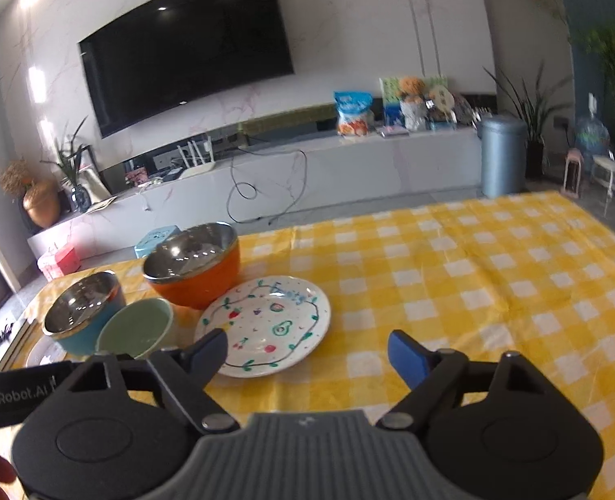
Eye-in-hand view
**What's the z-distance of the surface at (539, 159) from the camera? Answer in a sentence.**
The range from the camera to the surface at (539, 159) is 131 centimeters.

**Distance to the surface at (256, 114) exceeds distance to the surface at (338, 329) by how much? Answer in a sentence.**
Relative to the surface at (338, 329), the surface at (256, 114) is further back by 126 centimeters.

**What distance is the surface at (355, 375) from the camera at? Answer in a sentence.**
Seen from the camera, the surface at (355, 375) lies at a depth of 24 centimeters.

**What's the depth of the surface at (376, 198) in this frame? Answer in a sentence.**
The distance from the camera to the surface at (376, 198) is 152 centimeters.

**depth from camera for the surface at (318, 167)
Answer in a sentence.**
Seen from the camera, the surface at (318, 167) lies at a depth of 145 centimeters.

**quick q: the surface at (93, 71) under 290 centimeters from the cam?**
Yes

